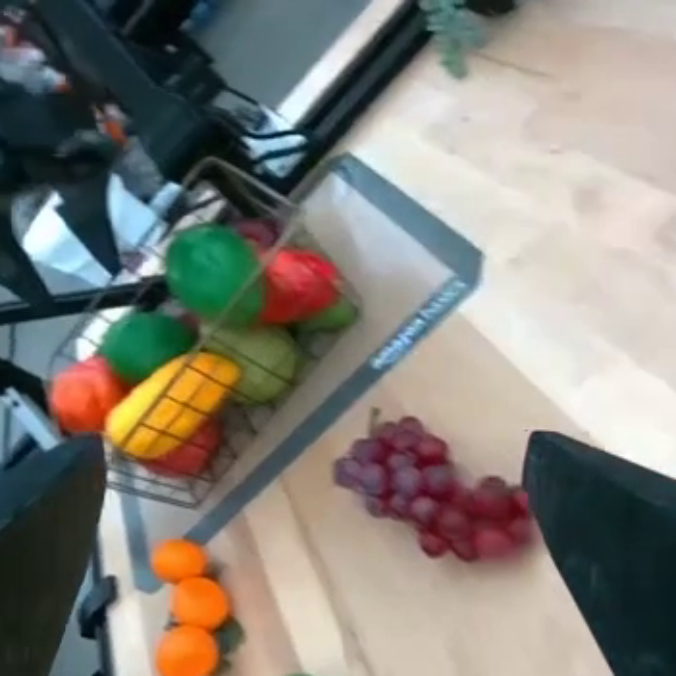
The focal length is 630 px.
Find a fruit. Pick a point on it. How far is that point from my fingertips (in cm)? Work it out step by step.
Where the fingertips would meet: pixel (313, 457), depth ≈ 10.9 cm
Fruit: pixel (187, 648), depth ≈ 43.2 cm
Ahead = object depth - fingertip depth = 43.2 - 10.9 = 32.3 cm
Right of the fingertips ≈ -5.6 cm
Down from the fingertips ≈ 18.9 cm
Straight-line distance = sqrt(ahead^2 + right^2 + down^2) = sqrt(32.3^2 + (-5.6)^2 + 18.9^2) = 37.8 cm
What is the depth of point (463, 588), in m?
0.360
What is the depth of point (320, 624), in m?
0.416
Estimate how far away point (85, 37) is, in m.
0.604
